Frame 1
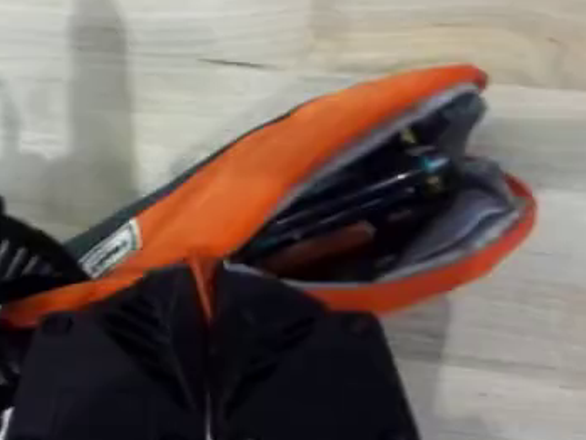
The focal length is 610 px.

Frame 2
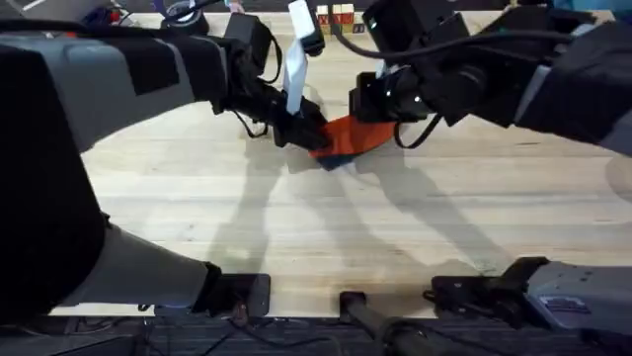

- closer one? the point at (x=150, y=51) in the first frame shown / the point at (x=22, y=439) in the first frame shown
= point at (x=22, y=439) in the first frame shown
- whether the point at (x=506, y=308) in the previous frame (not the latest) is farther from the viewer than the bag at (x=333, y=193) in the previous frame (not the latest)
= Yes
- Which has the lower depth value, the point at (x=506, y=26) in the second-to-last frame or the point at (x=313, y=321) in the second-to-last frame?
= point at (x=313, y=321) in the second-to-last frame
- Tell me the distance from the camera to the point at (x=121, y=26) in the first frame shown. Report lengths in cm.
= 31.2
